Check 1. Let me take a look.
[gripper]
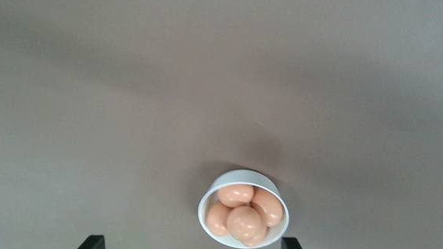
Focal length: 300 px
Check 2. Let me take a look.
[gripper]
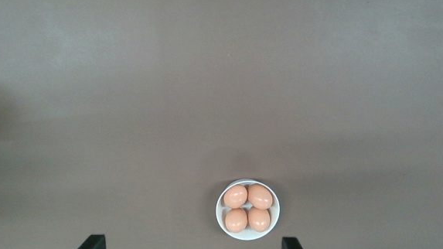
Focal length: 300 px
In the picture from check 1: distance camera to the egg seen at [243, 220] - 0.357 m
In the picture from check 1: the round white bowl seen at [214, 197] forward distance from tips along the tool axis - 0.245 m
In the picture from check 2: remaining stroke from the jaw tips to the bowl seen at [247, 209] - 0.394 m
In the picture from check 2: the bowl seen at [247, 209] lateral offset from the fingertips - Right: 0.074 m
